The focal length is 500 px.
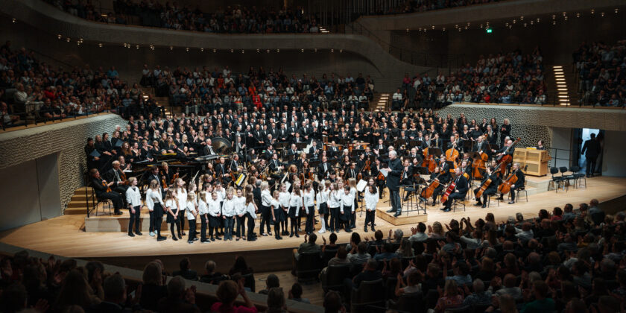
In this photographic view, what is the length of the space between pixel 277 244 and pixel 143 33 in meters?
16.4

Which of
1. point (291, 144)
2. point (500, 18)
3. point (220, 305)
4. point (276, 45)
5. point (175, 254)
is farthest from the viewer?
point (276, 45)

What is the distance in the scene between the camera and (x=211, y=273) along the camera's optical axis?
6.65m

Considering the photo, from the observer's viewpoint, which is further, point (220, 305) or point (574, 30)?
point (574, 30)

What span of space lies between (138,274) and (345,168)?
370 inches

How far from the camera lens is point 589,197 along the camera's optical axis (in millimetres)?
14836

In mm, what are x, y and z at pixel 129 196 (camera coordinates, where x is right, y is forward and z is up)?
(-4423, 11961, -960)

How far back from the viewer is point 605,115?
16906 mm

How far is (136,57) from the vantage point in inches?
1012

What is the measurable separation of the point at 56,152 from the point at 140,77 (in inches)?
490

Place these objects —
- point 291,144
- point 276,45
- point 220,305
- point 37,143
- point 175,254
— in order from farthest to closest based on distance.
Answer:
point 276,45 > point 291,144 > point 37,143 > point 175,254 > point 220,305

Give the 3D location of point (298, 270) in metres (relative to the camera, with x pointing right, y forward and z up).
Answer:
(-0.28, 9.67, -2.21)

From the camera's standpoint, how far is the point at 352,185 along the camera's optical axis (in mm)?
12617

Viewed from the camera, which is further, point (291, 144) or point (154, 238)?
point (291, 144)

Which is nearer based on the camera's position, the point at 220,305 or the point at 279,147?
the point at 220,305

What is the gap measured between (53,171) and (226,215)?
604cm

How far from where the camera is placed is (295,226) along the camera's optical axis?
12.0 m

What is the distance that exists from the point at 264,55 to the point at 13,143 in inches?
737

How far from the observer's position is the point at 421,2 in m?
26.8

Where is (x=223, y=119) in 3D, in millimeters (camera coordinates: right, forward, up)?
(-3561, 19703, 1463)

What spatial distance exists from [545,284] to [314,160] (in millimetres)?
9767

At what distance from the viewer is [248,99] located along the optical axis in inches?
886

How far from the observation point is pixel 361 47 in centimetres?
2798
